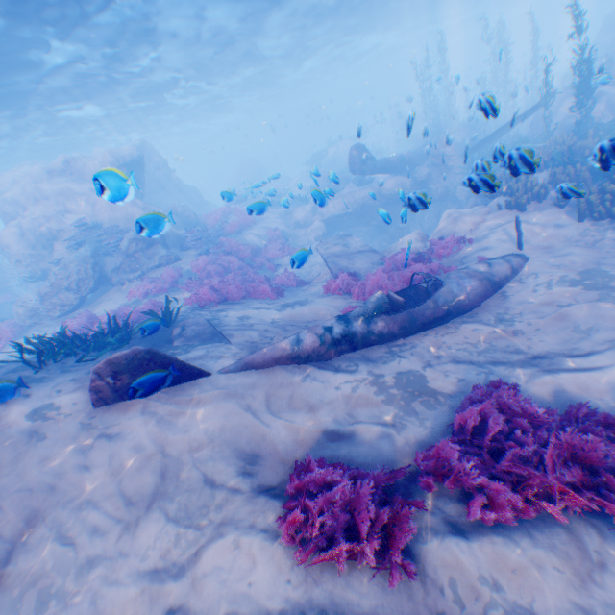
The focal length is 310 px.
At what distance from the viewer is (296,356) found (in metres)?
6.32

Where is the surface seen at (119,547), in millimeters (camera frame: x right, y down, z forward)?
(-2244, 2864, 3674)

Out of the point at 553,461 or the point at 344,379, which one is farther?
the point at 344,379

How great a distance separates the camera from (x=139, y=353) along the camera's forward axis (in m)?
5.10

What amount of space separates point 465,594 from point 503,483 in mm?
1116

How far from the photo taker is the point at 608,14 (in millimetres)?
28281

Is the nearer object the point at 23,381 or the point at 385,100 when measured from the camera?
the point at 23,381

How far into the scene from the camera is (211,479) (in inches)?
163

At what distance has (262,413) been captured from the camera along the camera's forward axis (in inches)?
199

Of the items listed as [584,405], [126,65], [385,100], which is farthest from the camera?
[385,100]

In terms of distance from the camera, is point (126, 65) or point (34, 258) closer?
point (34, 258)

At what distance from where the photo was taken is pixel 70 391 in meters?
5.52

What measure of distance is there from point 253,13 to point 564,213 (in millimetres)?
22163

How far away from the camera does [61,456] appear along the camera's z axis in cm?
456

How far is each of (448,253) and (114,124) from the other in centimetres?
3573

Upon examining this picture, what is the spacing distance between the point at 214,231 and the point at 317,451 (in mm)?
18922

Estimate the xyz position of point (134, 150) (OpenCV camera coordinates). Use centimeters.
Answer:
(-1183, -1071, 2097)

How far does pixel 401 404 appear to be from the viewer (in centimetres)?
515

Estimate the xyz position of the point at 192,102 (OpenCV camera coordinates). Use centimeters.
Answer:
(-1276, -2279, 3416)

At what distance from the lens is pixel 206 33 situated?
64.8 ft

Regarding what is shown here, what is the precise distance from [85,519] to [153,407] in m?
1.63

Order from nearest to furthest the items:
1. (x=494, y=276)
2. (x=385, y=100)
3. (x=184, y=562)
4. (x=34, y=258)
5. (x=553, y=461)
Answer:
(x=184, y=562) < (x=553, y=461) < (x=494, y=276) < (x=34, y=258) < (x=385, y=100)

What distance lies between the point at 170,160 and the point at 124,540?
9153 cm
